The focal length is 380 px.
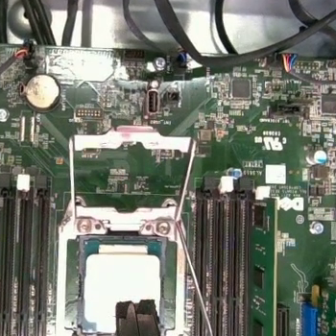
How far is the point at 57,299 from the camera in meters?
0.218

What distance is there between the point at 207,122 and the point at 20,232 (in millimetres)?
131

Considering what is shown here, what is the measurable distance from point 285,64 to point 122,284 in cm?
16.0

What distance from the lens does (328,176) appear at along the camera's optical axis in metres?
0.256

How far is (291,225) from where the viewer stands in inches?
9.83

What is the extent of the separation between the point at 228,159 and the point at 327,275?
3.75 inches

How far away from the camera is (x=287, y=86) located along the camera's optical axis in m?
0.253

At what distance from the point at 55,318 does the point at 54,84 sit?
0.139m

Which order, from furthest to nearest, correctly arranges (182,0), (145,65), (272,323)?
(182,0)
(145,65)
(272,323)

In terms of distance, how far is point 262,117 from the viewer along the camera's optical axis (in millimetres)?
249

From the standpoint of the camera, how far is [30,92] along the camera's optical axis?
0.215m

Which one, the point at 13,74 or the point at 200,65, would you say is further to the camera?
the point at 200,65

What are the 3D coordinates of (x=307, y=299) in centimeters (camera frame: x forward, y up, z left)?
(24.9, -8.2, -8.5)

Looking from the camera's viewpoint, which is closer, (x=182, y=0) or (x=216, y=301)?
(x=216, y=301)

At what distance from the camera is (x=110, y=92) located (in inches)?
9.09

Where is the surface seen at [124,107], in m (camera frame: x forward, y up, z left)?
(0.232, 0.037, 0.027)

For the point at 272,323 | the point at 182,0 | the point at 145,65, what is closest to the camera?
the point at 272,323

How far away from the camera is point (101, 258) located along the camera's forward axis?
0.217 m

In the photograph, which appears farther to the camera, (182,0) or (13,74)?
(182,0)

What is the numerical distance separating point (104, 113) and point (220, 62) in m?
0.076

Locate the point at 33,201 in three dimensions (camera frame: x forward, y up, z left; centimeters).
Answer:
(21.6, -2.0, 7.9)

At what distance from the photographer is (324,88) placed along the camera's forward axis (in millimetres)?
258

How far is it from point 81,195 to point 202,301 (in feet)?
0.318
